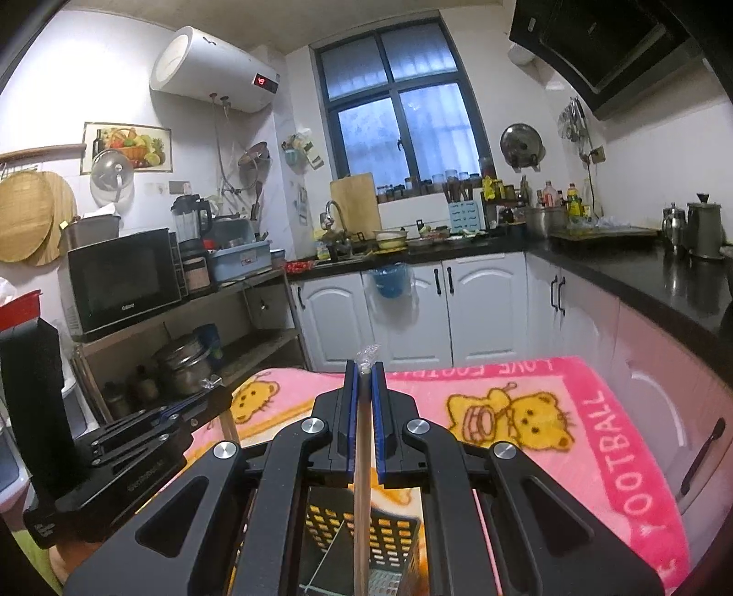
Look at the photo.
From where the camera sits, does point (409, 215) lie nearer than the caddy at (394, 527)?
no
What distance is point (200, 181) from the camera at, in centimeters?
134 centimeters
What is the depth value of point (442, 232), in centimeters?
153 centimeters
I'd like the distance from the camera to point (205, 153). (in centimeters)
135 centimeters
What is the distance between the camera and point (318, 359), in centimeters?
165 centimeters
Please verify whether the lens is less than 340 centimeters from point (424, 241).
yes
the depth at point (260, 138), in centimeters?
163 centimeters
